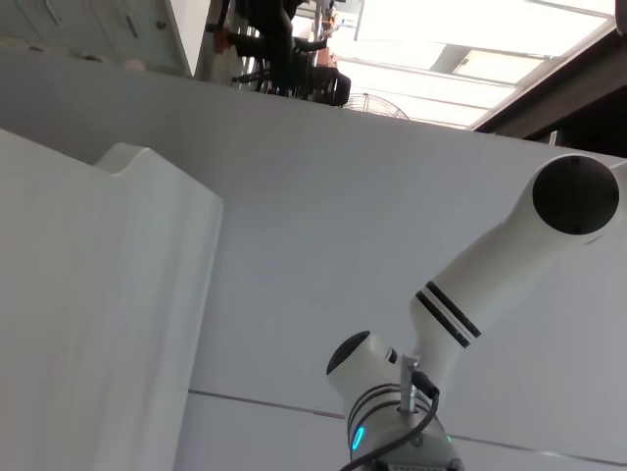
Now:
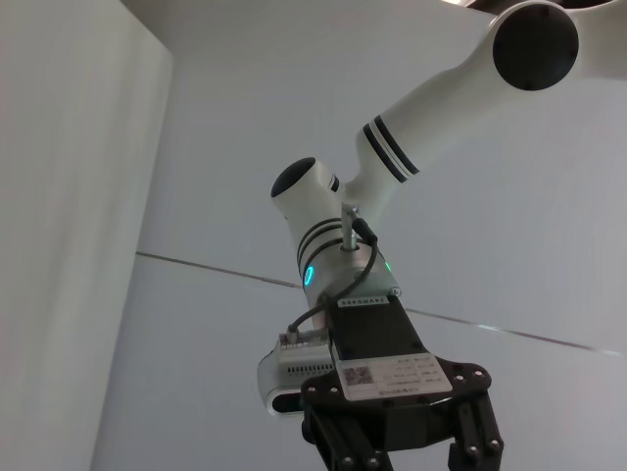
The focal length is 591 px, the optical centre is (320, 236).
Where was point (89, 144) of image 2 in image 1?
[149, 300]
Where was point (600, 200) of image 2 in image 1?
out of view
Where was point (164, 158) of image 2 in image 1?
[214, 295]
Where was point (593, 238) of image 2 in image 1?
out of view
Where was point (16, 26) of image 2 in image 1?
[91, 216]
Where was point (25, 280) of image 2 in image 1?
[90, 441]
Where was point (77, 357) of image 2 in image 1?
out of view
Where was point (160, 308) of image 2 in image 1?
[211, 447]
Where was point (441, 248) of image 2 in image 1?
[495, 371]
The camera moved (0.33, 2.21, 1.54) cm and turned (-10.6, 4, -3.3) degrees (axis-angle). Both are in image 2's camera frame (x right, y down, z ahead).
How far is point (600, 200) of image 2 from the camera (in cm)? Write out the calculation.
Same point in image 1: out of view, so can't triangulate
Estimated depth ≈ 80.2 cm
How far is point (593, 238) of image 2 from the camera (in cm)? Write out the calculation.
Same point in image 1: out of view, so can't triangulate
Estimated depth ≈ 81.1 cm
